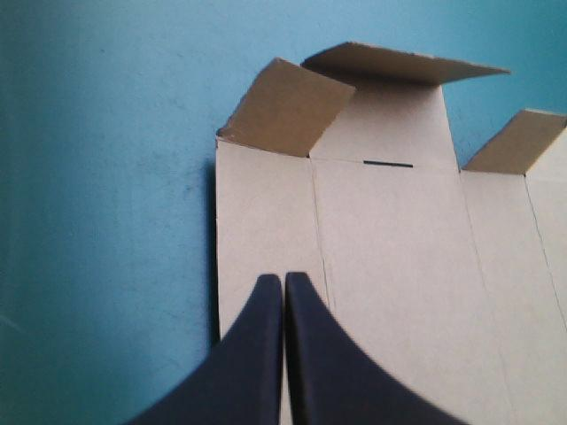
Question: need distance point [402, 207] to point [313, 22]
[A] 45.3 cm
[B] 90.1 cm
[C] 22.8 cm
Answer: C

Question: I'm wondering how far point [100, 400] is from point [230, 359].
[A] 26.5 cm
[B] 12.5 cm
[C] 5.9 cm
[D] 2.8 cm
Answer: A

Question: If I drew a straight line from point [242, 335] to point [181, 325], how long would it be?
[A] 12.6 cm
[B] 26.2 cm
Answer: B

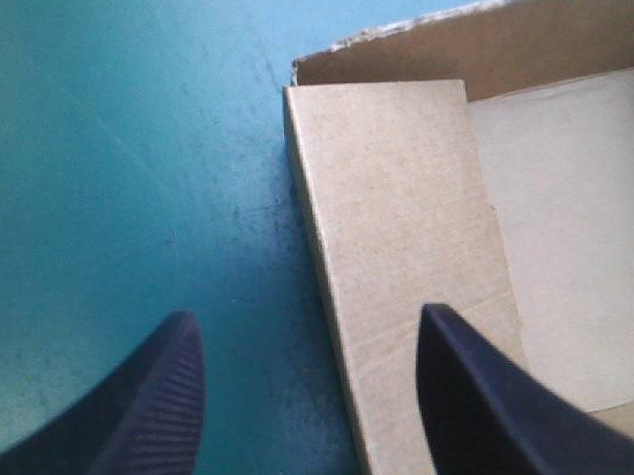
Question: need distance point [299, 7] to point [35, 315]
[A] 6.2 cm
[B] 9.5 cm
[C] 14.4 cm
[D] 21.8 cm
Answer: D

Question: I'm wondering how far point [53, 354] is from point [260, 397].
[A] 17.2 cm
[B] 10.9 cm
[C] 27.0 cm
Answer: B

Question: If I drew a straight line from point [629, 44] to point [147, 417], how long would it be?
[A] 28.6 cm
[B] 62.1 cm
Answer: A

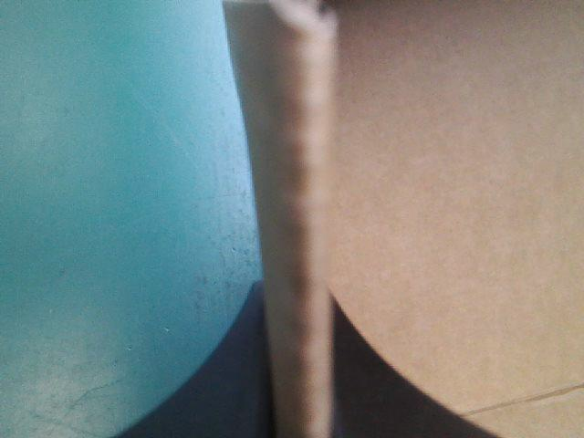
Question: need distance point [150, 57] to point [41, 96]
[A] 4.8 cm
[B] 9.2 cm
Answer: B

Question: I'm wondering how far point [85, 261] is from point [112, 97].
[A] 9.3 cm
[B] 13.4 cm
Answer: B

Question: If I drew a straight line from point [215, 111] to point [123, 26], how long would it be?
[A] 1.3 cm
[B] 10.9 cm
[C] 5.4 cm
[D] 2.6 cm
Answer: B

